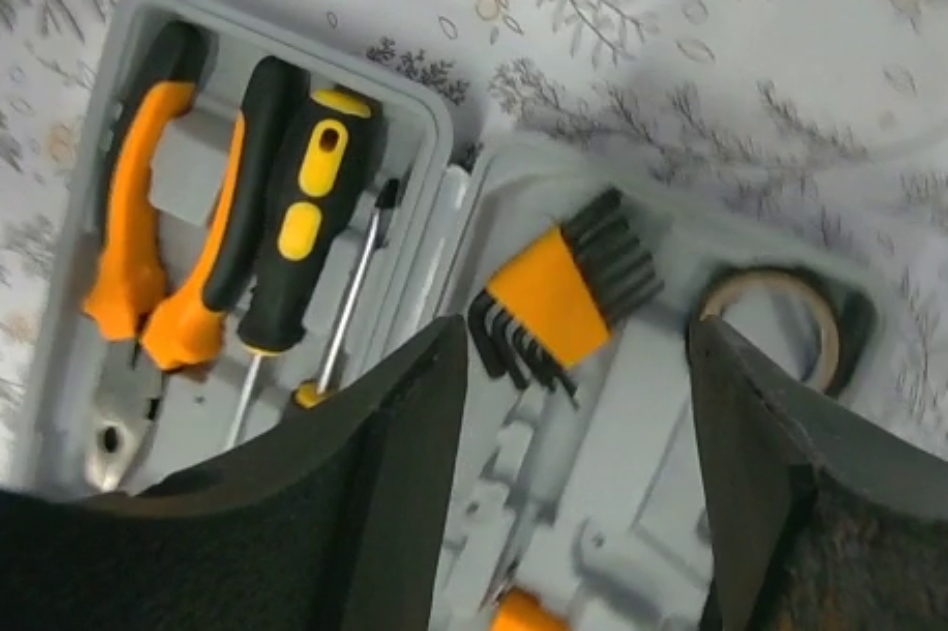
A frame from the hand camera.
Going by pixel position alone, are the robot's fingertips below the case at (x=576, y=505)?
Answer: nope
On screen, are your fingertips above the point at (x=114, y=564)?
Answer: yep
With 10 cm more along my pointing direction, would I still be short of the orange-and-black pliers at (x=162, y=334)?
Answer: nope
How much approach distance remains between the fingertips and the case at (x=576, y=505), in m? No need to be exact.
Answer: 0.01 m
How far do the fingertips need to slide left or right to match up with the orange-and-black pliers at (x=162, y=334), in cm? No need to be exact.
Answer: left by 13 cm
